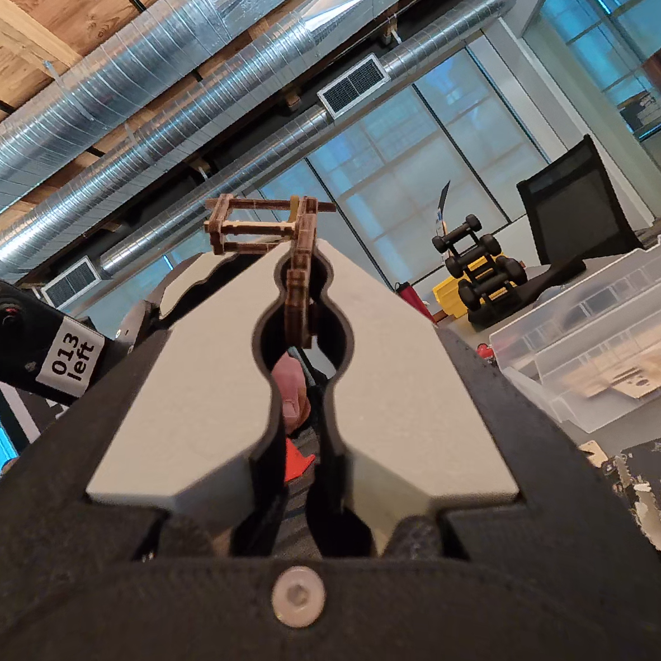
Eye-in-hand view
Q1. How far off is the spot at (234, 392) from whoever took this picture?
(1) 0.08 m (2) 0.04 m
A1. (1)

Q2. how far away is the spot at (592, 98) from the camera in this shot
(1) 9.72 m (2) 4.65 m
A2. (2)

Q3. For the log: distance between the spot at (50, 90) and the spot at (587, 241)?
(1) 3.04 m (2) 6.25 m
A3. (1)

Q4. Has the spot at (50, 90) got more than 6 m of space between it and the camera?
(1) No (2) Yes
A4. (1)

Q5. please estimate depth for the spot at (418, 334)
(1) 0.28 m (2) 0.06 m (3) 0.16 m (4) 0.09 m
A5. (4)

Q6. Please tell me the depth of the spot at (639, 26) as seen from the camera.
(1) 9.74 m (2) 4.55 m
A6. (2)

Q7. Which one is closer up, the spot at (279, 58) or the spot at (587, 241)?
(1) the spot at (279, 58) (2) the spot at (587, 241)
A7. (2)

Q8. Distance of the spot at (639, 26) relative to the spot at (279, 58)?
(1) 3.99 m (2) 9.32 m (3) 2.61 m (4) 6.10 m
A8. (1)

